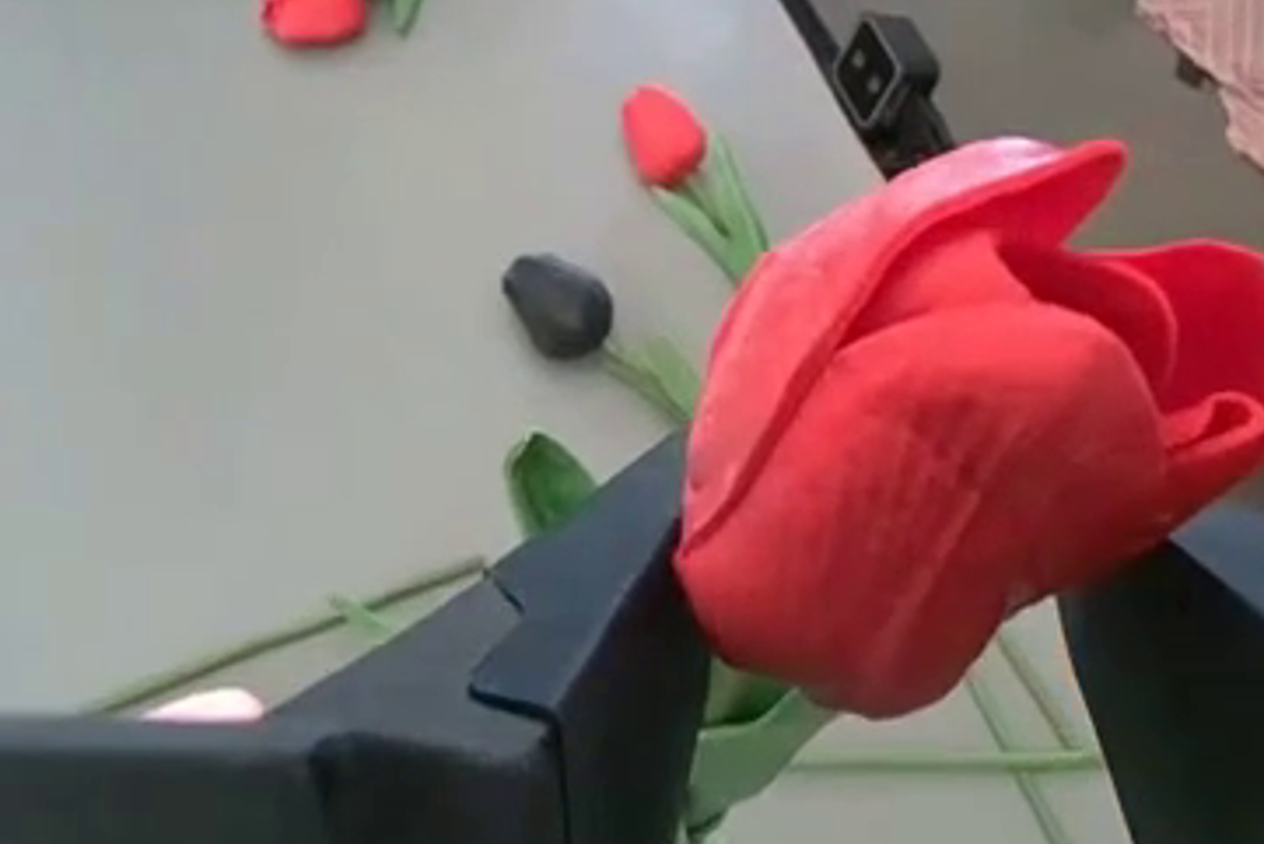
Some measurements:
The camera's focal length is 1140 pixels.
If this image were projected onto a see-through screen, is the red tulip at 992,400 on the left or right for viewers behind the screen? left
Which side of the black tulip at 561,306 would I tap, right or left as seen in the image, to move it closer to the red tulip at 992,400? left
